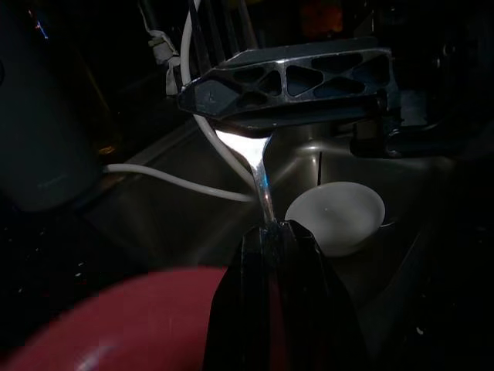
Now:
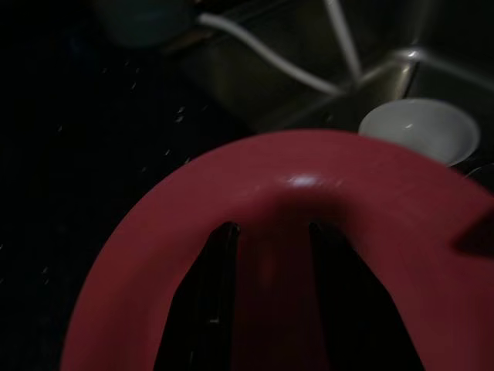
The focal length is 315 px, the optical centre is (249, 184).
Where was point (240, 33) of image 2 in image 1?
[147, 172]
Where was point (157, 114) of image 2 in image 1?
[59, 274]
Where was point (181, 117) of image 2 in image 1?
[79, 272]
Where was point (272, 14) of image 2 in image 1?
[175, 148]
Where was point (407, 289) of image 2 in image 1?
out of view
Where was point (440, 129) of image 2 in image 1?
[354, 205]
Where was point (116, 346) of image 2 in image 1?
out of view
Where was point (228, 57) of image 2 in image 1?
[142, 194]
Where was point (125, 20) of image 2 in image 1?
[28, 190]
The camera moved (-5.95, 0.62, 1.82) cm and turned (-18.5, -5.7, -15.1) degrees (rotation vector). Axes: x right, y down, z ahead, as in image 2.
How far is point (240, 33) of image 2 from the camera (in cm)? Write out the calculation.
Same point in image 1: (147, 172)
Lens distortion: small
Corrected for the turn = (147, 172) rotated by (18.5, 5.7, 15.1) degrees = (195, 44)
Disparity in x = 195 - 240 = -45 px
Pixels from centre = 195 - 249 = -54 px
Depth = (focal length · move right - pixels from centre · move ahead) / disparity = (315 · (-5.95) - (-54) · 1.82) / (-45) = (-1874.25 - (-98.28)) / (-45) = -1775.97 / (-45) = 39.5 cm
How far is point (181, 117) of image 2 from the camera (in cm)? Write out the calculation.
Same point in image 1: (79, 272)
Lens distortion: small
Corrected for the turn = (79, 272) rotated by (18.5, 5.7, 15.1) degrees = (117, 127)
Disparity in x = 117 - 181 = -64 px
Pixels from centre = 117 - 249 = -132 px
Depth = (focal length · move right - pixels from centre · move ahead) / disparity = (315 · (-5.95) - (-132) · 1.82) / (-64) = (-1874.25 - (-240.24)) / (-64) = -1634.01 / (-64) = 25.5 cm
